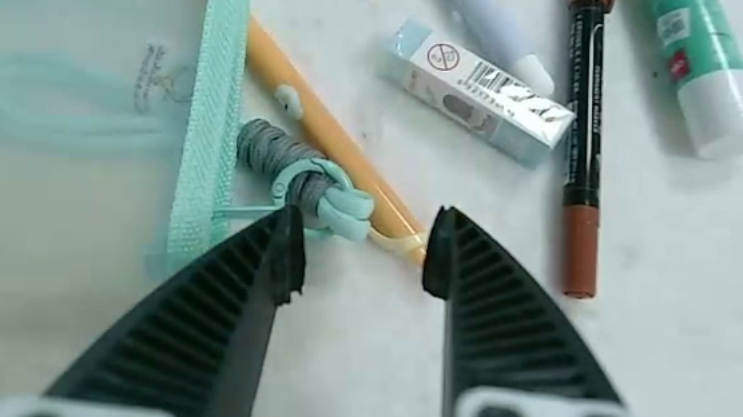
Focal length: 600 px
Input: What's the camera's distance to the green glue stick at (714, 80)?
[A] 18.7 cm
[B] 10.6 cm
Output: A
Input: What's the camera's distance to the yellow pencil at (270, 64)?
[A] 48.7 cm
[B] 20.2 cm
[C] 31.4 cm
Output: B
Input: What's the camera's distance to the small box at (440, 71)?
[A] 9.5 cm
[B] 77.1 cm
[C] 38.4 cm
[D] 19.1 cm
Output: D
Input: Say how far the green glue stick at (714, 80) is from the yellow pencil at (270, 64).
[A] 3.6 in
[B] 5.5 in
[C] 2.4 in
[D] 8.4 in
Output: B
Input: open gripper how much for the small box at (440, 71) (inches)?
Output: 0.8 in
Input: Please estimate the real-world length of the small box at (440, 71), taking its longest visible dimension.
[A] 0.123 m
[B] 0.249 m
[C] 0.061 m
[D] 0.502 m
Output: C
